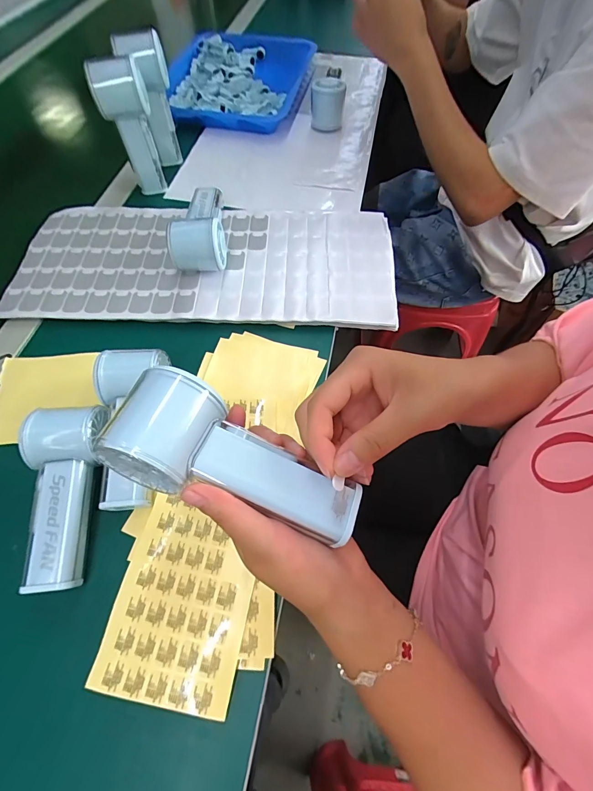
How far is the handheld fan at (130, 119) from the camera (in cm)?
48.6
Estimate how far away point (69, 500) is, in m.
0.282
